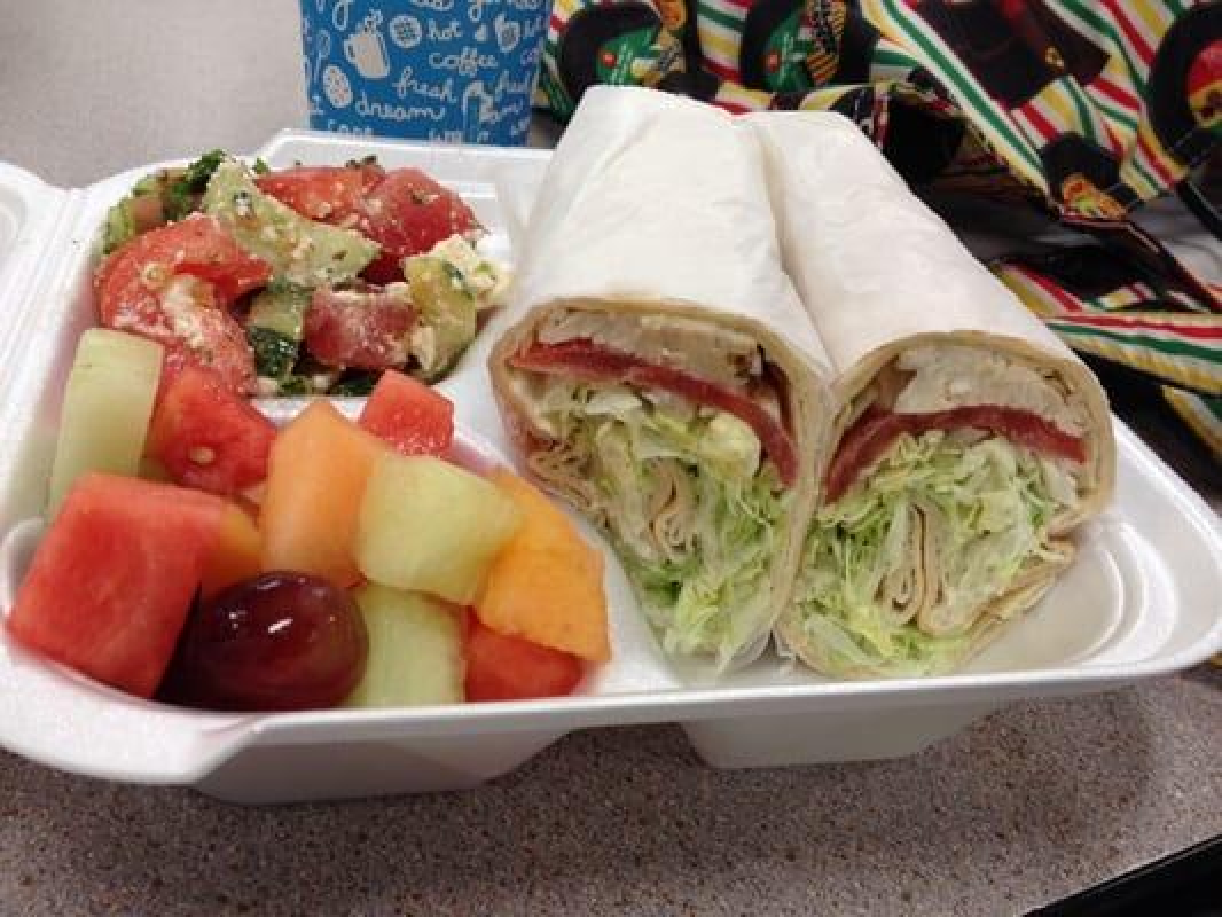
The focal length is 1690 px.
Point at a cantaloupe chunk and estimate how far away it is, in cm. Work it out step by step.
Pixel: (546, 581)
Edges: (505, 471), (574, 654)
Apparent size = √((574 − 505)² + (654 − 471)²) = 196 px
Physical size ≈ 3.5 cm
Distance from the camera = focal length × physical size / apparent size = 1690 × 3.5 / 196 = 30.2 cm
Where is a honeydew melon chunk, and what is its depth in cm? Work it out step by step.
Pixel: (104, 409)
Edges: (53, 514), (131, 335)
Apparent size = √((131 − 53)² + (514 − 335)²) = 195 px
Physical size ≈ 3.5 cm
Distance from the camera = focal length × physical size / apparent size = 1690 × 3.5 / 195 = 30.3 cm
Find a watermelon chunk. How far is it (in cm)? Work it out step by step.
Pixel: (118, 578)
Edges: (67, 663), (170, 487)
Apparent size = √((170 − 67)² + (663 − 487)²) = 204 px
Physical size ≈ 3.3 cm
Distance from the camera = focal length × physical size / apparent size = 1690 × 3.3 / 204 = 27.3 cm
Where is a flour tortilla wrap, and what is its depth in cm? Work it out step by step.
Pixel: (677, 317)
Edges: (617, 92), (723, 665)
Apparent size = √((723 − 617)² + (665 − 92)²) = 583 px
Physical size ≈ 11.4 cm
Distance from the camera = focal length × physical size / apparent size = 1690 × 11.4 / 583 = 33.0 cm
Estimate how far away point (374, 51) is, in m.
0.428
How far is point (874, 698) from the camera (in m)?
0.291
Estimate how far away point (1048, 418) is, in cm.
33.0
